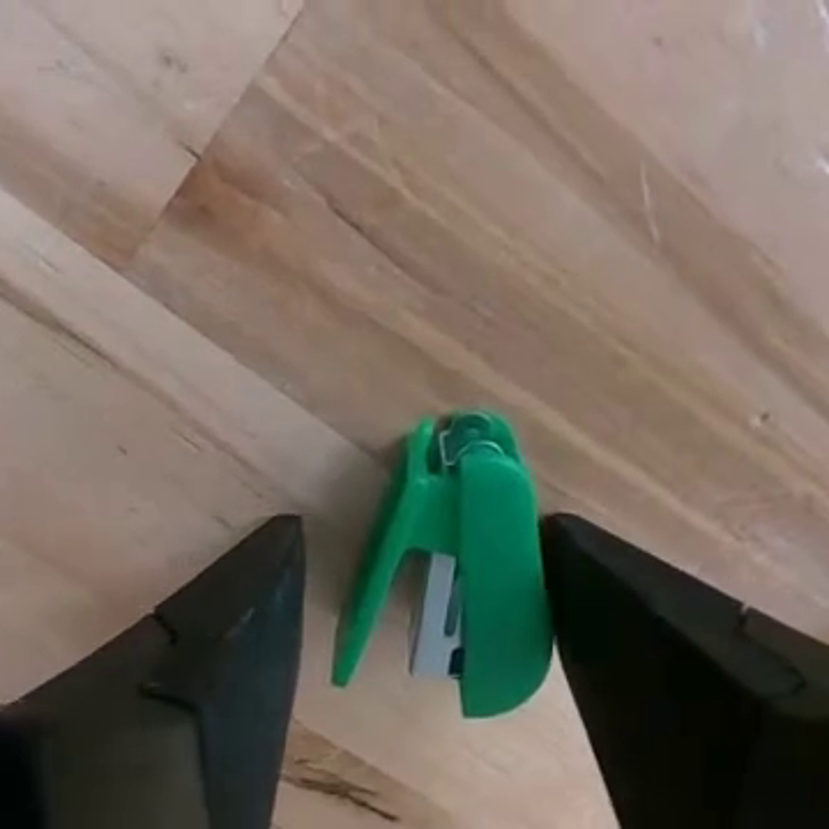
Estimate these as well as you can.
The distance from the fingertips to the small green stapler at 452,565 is 1.5 cm.
